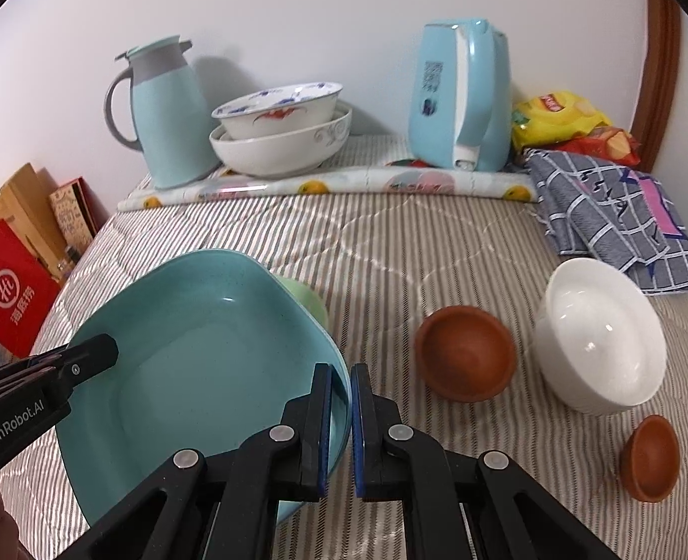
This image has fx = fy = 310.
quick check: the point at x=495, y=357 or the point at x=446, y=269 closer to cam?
the point at x=495, y=357

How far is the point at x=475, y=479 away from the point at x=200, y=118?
50.2 cm

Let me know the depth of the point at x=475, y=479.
5.9 cm

